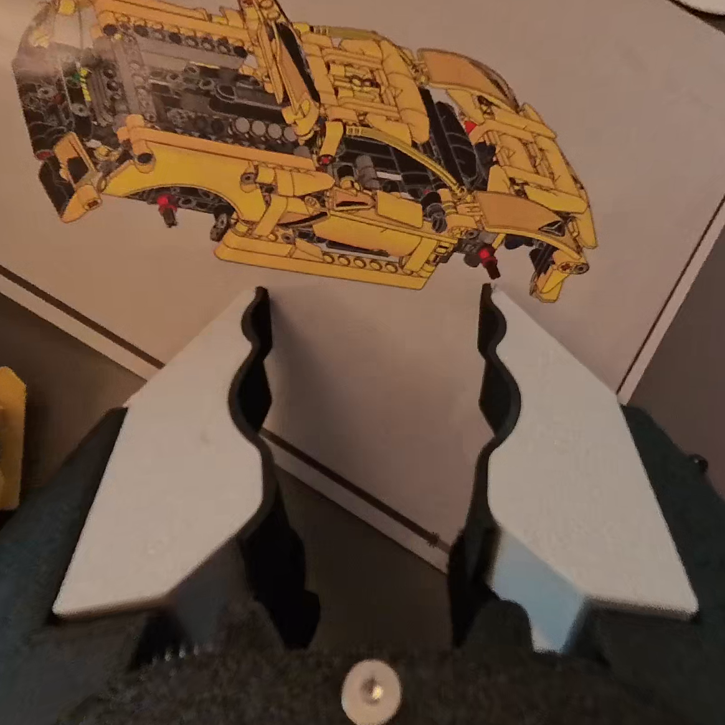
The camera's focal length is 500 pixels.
1. how far past the surface at (698,513) is the surface at (135,114), depth-wise
In millimeters, please.
around 82mm
2. How far away does the surface at (55,108) sit from the point where this was shot (millimeters)?
around 151mm
3. Roughly how far is the surface at (16,200) from the surface at (55,108) in the actual scene (millimeters)?
around 30mm
4. The surface at (135,114) from the surface at (195,482), distance (millimeters)?
around 127mm
5. Can you measure the surface at (412,641) to the surface at (451,72) (millimeters)?
around 171mm
6. How far does the camera sit from the surface at (195,482) (millimeters)?
around 79mm
7. Please tell me the depth of the surface at (451,72) as seen from the camera. In millimeters, please.
around 156mm
